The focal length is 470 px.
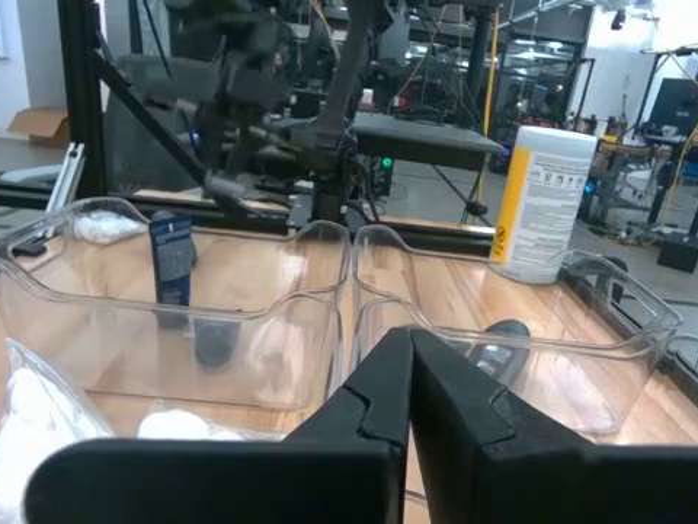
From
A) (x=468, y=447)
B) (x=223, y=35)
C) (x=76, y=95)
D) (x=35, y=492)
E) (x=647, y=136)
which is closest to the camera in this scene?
(x=35, y=492)

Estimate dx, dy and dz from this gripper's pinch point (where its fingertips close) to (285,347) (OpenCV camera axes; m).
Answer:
(-0.061, 0.041, 0.230)

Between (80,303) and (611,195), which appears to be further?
(611,195)

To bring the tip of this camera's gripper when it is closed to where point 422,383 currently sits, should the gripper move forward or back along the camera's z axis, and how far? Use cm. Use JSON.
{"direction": "back", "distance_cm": 2.4}

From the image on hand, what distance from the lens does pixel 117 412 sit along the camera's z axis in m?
0.34

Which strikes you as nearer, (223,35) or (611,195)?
(223,35)

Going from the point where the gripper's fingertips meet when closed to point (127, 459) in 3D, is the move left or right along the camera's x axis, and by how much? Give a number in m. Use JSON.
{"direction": "left", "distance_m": 0.032}

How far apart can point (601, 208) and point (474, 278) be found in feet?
15.25

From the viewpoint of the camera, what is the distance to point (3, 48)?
429.0 centimetres

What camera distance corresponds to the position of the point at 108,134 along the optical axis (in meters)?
0.74

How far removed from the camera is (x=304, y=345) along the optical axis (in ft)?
1.11

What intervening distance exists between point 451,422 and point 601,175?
516.6 cm

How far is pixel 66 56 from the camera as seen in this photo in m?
0.67

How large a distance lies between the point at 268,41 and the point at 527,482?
53.9 cm

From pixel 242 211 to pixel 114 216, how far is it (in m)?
0.18

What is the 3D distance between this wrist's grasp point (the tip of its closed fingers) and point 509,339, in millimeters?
242

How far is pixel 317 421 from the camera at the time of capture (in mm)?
63

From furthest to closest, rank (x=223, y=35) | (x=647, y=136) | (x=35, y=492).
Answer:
1. (x=647, y=136)
2. (x=223, y=35)
3. (x=35, y=492)

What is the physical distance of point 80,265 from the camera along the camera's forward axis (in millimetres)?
575

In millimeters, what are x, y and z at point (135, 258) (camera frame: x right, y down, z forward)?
(-270, -4, 612)

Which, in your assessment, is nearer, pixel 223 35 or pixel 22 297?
pixel 22 297

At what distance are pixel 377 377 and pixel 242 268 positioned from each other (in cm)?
56.3

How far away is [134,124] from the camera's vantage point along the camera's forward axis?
803mm

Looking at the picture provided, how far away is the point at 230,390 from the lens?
1.161 ft

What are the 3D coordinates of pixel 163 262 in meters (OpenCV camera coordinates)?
(-0.169, 0.001, 0.439)

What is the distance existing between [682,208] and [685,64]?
4.611 ft

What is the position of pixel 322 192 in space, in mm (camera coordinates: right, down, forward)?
(-41, -107, 740)
